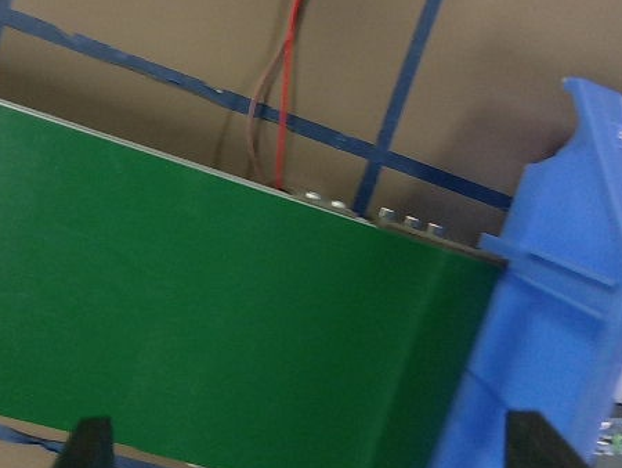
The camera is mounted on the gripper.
Is the blue bin at [568, 299] to the gripper's left or to its right? With respect to the fingers, the blue bin at [568, 299] is located on the right.
How far back from the lens is the blue bin at [568, 299]? Round it. The distance from the camera to the blue bin at [568, 299] is 0.31 m.
